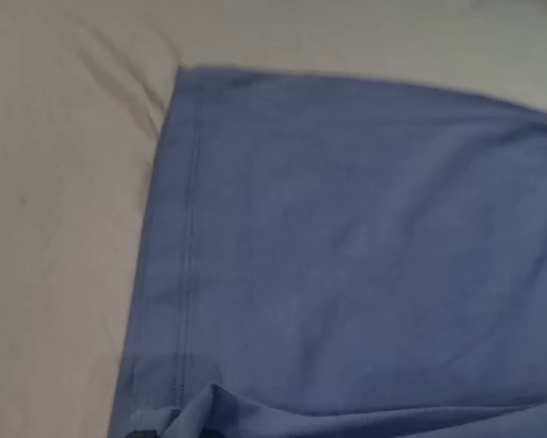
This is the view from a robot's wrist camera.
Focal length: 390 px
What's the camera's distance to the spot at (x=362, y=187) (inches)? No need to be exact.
9 inches
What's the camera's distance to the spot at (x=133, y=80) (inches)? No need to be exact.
11 inches
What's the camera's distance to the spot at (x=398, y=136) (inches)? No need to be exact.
10 inches
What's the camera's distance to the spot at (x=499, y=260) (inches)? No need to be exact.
8 inches
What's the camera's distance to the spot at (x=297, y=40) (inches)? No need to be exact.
14 inches
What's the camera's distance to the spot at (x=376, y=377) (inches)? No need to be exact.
6 inches
